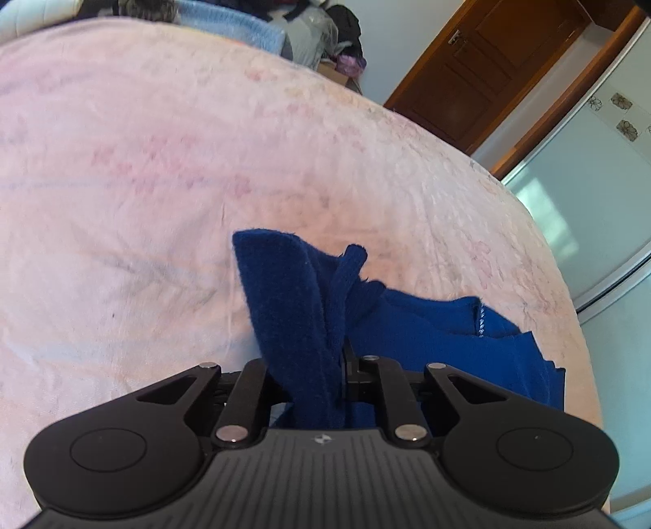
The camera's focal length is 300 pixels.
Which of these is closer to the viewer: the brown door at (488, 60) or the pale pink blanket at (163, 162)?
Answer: The pale pink blanket
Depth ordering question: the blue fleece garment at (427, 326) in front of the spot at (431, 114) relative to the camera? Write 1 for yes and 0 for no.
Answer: 1
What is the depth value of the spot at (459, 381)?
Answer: 0.082 m
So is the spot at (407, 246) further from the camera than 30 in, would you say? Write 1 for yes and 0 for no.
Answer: 0
